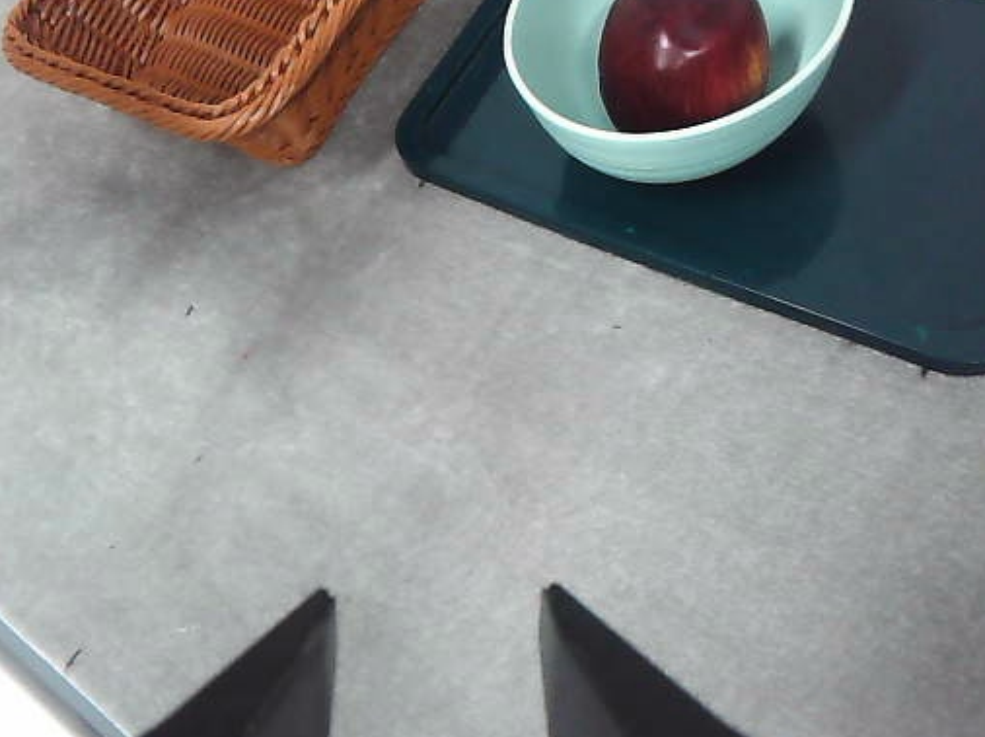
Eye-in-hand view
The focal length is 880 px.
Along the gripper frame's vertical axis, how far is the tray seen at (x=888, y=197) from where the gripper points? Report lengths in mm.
up 28
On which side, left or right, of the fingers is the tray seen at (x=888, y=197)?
right
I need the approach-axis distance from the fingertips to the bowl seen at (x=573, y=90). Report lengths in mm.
275
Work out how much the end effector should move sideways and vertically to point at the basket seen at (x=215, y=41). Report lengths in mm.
left 116; up 83
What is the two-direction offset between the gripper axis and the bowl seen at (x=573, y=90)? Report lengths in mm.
right 56; up 62
